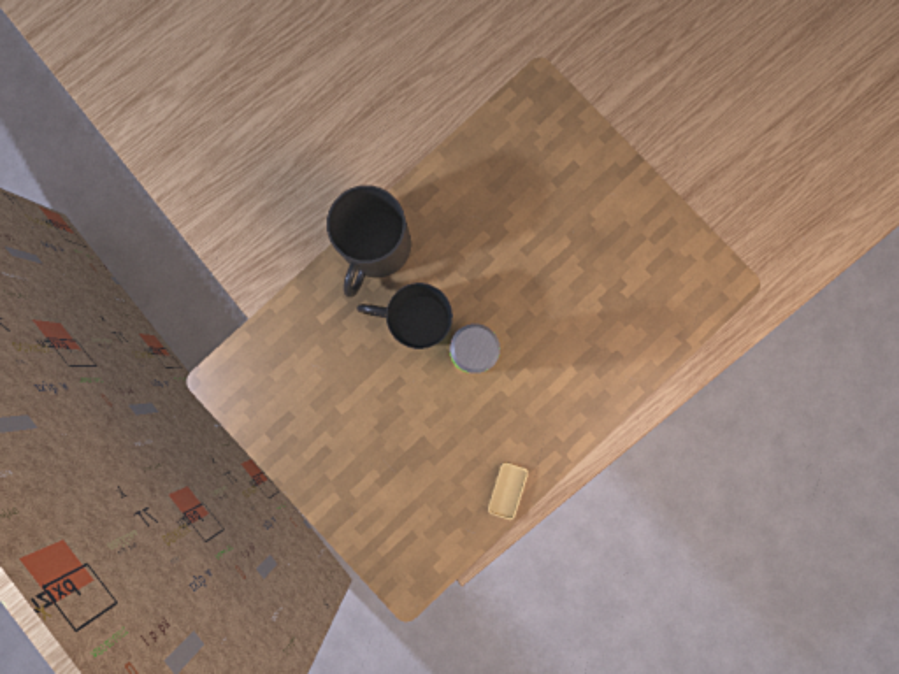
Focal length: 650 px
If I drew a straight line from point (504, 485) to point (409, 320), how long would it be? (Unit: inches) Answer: 9
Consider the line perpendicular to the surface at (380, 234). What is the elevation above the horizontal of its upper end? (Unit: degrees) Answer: 90
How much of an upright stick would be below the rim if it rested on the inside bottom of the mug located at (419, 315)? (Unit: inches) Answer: 3
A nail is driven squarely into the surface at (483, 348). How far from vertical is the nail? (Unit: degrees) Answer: 0
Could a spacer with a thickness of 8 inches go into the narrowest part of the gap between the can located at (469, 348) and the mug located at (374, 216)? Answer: no
